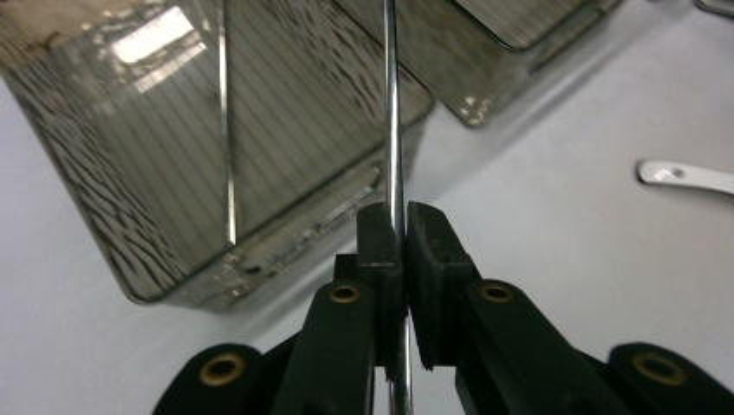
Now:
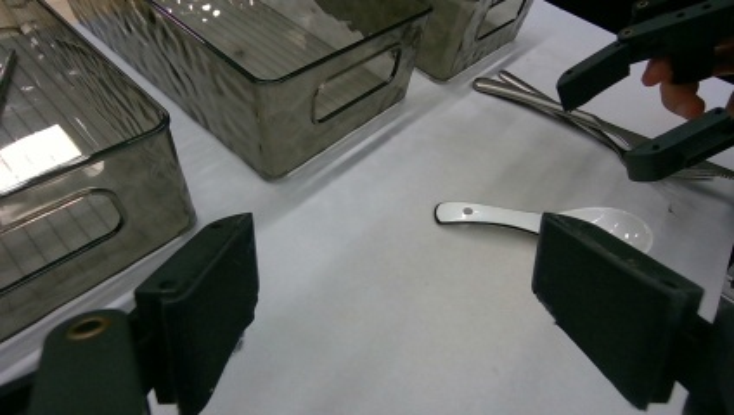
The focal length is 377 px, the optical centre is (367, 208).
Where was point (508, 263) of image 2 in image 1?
[712, 229]
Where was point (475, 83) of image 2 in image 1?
[699, 0]
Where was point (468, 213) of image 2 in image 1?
[678, 175]
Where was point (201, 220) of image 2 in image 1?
[414, 167]
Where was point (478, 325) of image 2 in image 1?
[674, 289]
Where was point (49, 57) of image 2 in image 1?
out of view
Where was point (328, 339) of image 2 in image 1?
[533, 287]
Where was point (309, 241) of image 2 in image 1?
[512, 193]
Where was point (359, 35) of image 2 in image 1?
out of view
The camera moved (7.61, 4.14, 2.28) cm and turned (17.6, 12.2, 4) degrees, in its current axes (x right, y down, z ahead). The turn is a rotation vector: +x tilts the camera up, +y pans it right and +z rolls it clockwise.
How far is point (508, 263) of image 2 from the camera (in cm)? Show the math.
Same point in image 1: (712, 229)
Lens distortion: small
With the camera's turn undone = (712, 229) rotated by (-17.6, -12.2, -4) degrees = (604, 319)
Disparity in x = 604 - 508 = 96 px
Pixels from centre = 604 - 367 = 237 px
Depth = (focal length * move right - pixels from centre * move ahead) / disparity = (377 * 7.61 - 237 * 2.28) / 96 = (2868.97 - 540.36) / 96 = 2328.61 / 96 = 24.3 cm
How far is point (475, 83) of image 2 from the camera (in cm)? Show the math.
Same point in image 1: (699, 0)
Lens distortion: small
With the camera's turn undone = (699, 0) rotated by (-17.6, -12.2, -4) degrees = (545, 135)
Disparity in x = 545 - 475 = 70 px
Pixels from centre = 545 - 367 = 178 px
Depth = (focal length * move right - pixels from centre * move ahead) / disparity = (377 * 7.61 - 178 * 2.28) / 70 = (2868.97 - 405.84) / 70 = 2463.13 / 70 = 35.2 cm
